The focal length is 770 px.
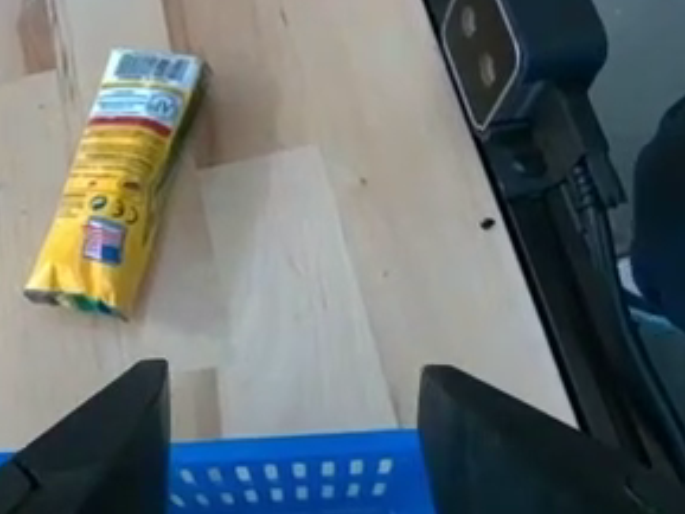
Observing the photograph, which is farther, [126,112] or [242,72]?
[242,72]

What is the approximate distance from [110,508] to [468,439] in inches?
1.67

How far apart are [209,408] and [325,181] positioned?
0.087 meters

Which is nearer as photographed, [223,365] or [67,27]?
[223,365]

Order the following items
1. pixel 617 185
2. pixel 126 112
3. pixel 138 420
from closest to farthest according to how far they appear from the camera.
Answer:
pixel 138 420 → pixel 617 185 → pixel 126 112

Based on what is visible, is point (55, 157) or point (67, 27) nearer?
point (55, 157)

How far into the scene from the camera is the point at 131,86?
0.837 feet

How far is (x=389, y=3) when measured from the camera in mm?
293

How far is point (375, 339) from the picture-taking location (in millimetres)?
246

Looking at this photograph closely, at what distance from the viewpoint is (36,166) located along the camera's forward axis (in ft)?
0.870

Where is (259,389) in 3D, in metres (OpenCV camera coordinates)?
(-0.027, 0.042, 0.239)

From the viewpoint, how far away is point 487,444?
8.7 cm

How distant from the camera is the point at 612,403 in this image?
9.50 inches

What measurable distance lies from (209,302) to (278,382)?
3.5 centimetres

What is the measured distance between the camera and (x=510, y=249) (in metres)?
0.258

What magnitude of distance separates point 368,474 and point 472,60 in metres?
0.134

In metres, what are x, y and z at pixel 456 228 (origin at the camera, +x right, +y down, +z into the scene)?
(0.036, -0.009, 0.261)

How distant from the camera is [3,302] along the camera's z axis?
24.7cm

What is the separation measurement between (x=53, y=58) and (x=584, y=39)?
0.186 meters

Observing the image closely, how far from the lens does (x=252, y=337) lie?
24.5 cm

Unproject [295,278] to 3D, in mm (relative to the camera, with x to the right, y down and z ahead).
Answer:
(-16, 7, 253)

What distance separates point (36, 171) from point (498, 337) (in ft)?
0.551

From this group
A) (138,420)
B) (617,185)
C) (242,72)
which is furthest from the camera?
(242,72)
